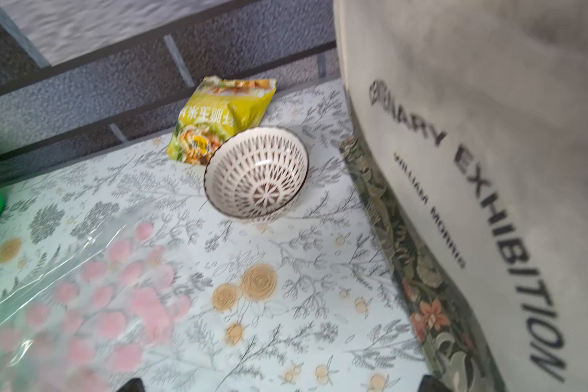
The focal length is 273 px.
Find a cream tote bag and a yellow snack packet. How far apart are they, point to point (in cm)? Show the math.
Cream tote bag: at (516, 160), depth ≈ 9.3 cm
Yellow snack packet: at (217, 114), depth ≈ 35.0 cm
Difference in the image plane ≈ 20.1 cm
Depth difference = 35.0 − 9.3 = 25.7 cm
Straight-line distance = √(difference in the image plane² + depth difference²) = √(20.1² + 25.7²) = 32.6 cm
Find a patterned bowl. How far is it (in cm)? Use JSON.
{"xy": [256, 176], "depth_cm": 34.0}
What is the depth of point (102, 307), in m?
0.325
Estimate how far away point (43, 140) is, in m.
0.464
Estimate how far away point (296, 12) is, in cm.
38.1
